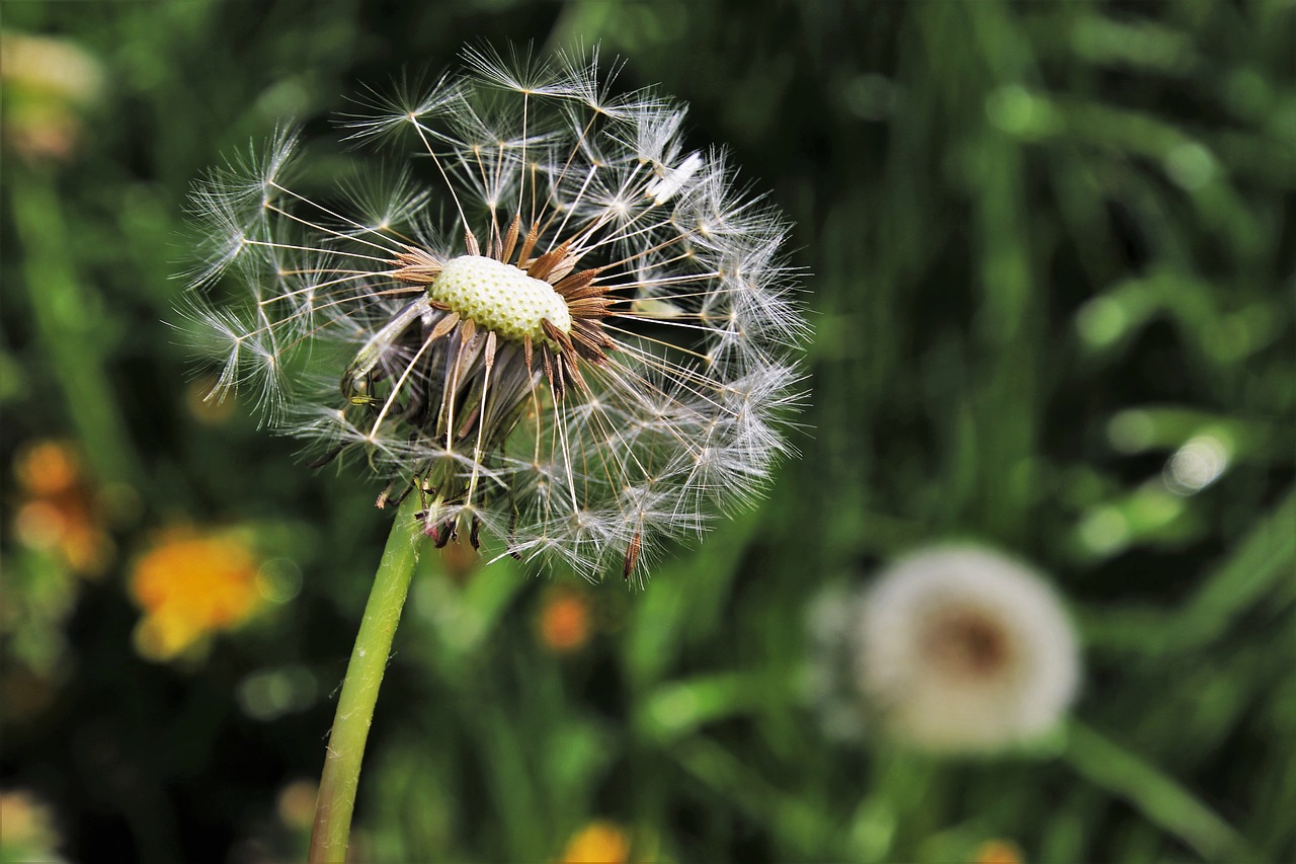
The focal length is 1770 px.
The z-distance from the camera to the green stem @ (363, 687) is 0.102 m.
